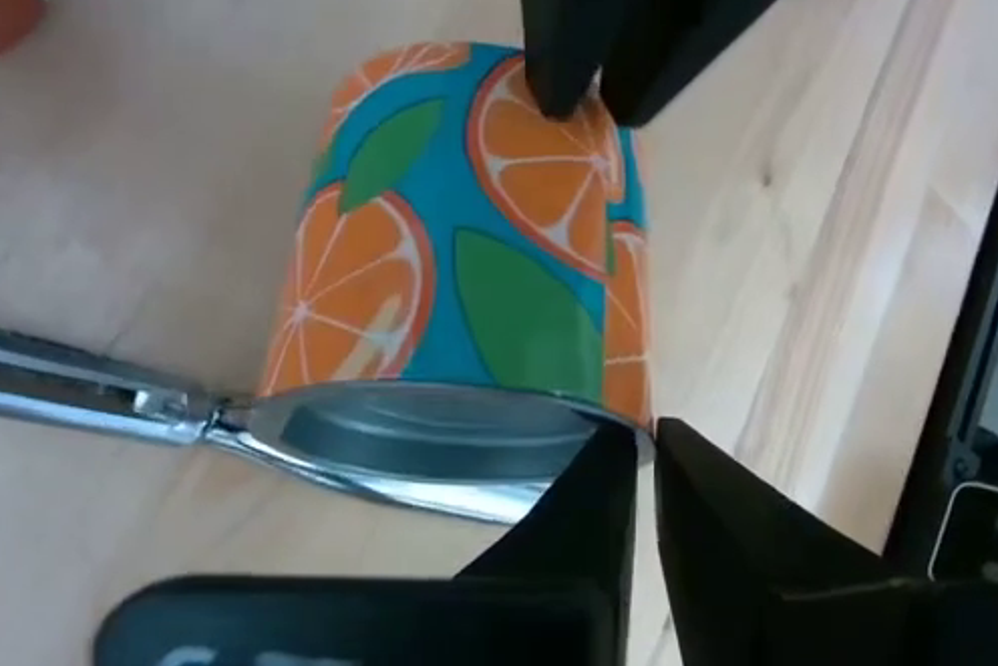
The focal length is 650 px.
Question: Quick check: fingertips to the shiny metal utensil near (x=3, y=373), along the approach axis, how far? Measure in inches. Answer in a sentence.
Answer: The approach depth from the fingertips to the shiny metal utensil near (x=3, y=373) is about 0.3 inches.

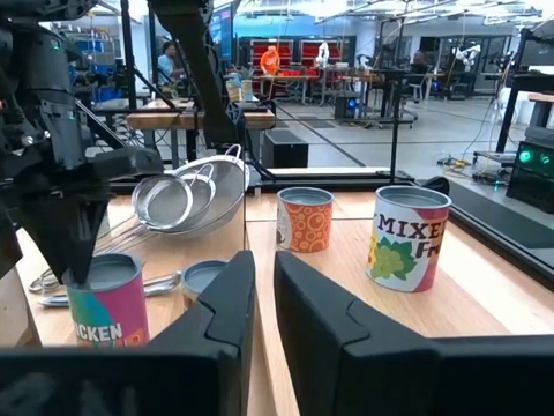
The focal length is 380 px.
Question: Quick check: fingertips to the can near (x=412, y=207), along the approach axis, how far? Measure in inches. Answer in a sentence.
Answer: The approach depth from the fingertips to the can near (x=412, y=207) is about 8.1 inches.

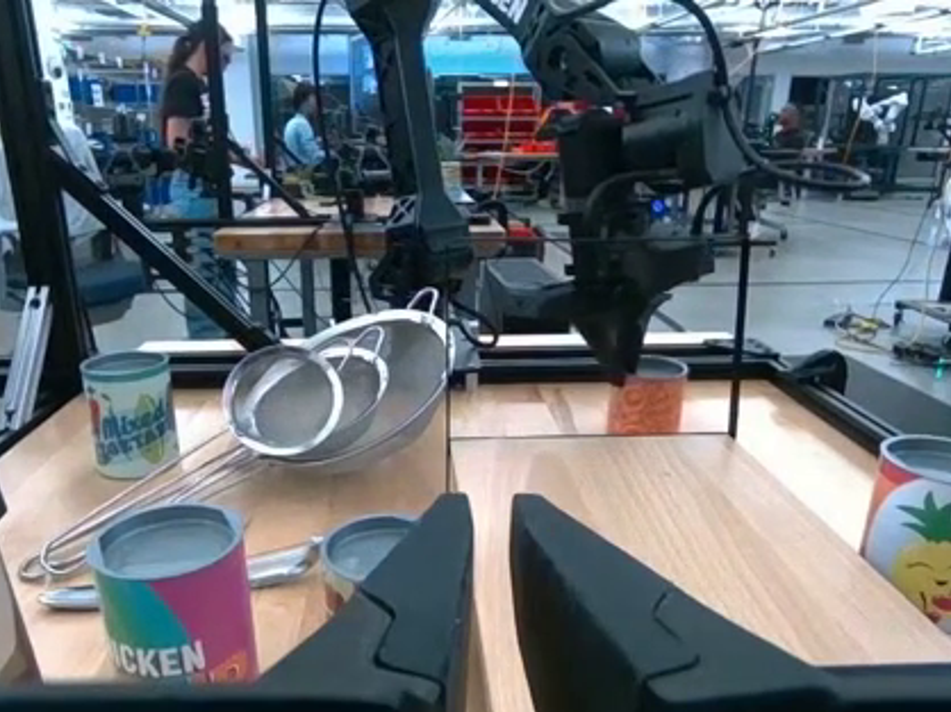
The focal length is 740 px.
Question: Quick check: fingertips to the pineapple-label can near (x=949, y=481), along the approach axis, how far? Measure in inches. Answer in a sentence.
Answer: The approach depth from the fingertips to the pineapple-label can near (x=949, y=481) is about 9.1 inches.

